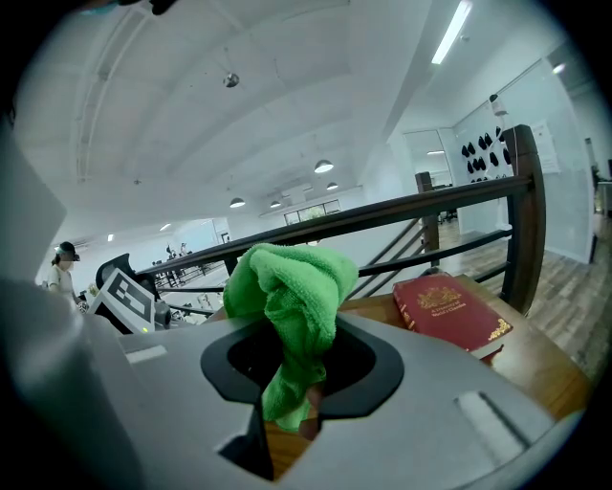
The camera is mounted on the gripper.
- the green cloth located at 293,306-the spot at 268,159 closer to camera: The green cloth located at 293,306.
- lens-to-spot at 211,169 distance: 3.7 meters.
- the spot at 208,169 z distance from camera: 3.6 meters.
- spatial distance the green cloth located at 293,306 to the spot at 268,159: 4.9 meters.
